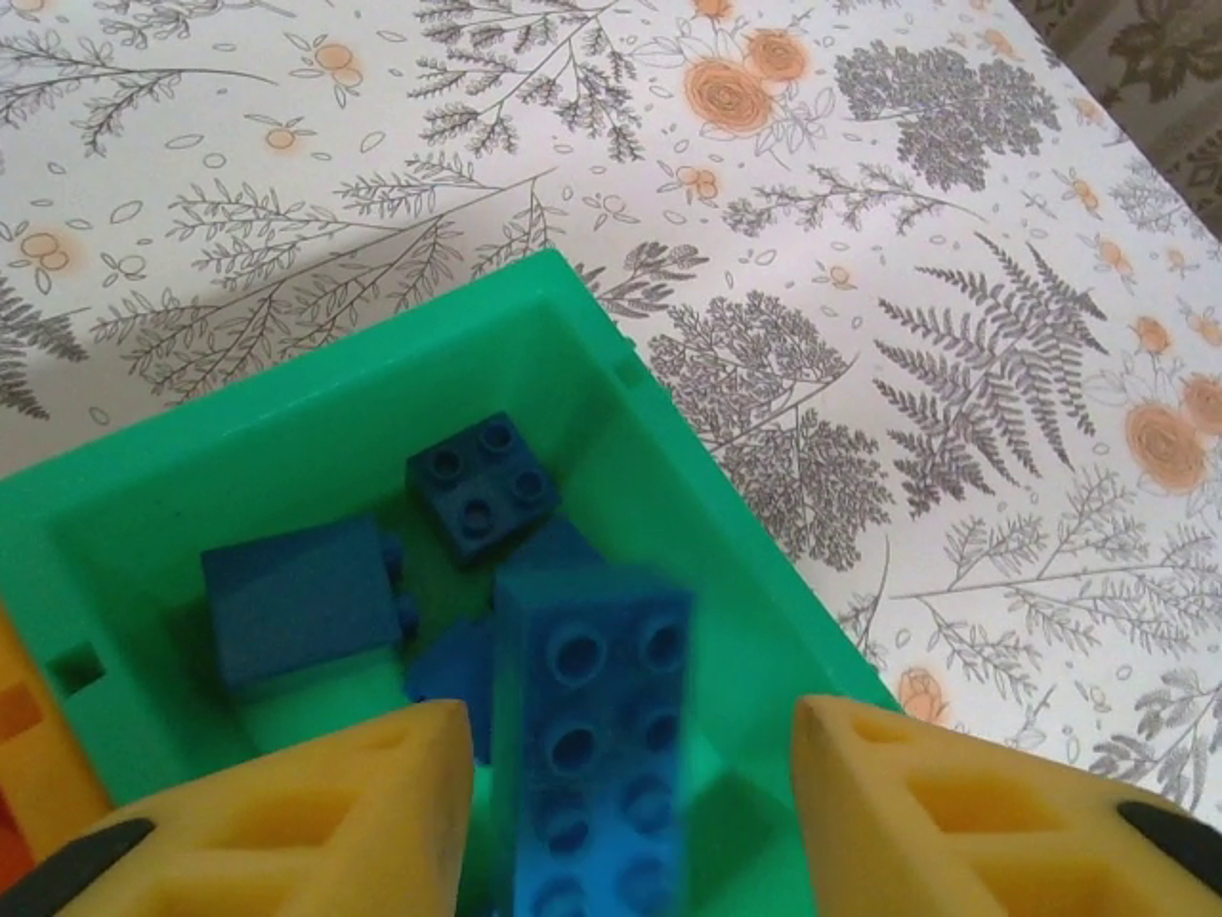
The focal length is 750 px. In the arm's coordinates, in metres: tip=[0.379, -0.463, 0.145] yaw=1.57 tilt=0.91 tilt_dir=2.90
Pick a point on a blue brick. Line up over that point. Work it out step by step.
Blue brick: pixel (482, 478)
Spot straight below the gripper: (631, 731)
Offset right in the picture ~ -0.013 m
Offset up in the picture ~ 0.072 m
Picture right, in the arm's axes = (cos(yaw), sin(yaw)) = (cos(1.57), sin(1.57)) = (0.001, 1.000)
Picture up, in the arm's axes = (-sin(yaw), cos(yaw)) = (-1.000, 0.001)
Move = offset right * picture right + offset up * picture up = -0.013 * (0.001, 1.000) + 0.072 * (-1.000, 0.001) = (-0.072, -0.013) m
Goal = tip + move = (0.379, -0.463) + (-0.072, -0.013) = (0.307, -0.476) m
Distance to move = sqrt((-0.072)**2 + (-0.013)**2) = 0.073 m
Lined up already (within 0.02 m)? 0.073 >= 0.02, so no
